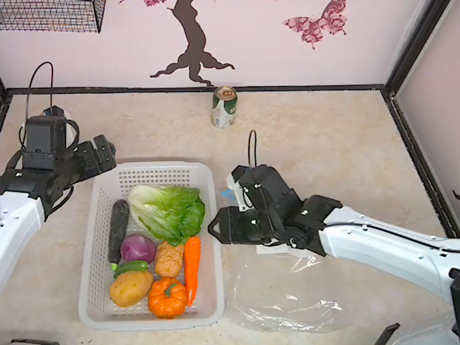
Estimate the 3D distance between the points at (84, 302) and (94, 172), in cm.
23.8
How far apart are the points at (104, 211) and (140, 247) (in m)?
0.125
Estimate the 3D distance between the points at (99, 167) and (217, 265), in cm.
29.5
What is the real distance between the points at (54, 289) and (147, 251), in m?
0.222
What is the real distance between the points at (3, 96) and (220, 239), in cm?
83.0
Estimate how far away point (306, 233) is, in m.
0.611
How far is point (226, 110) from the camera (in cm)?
108.1
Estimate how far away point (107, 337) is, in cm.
82.0
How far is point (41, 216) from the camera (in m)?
0.577
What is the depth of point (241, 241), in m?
0.750
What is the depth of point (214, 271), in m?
0.792
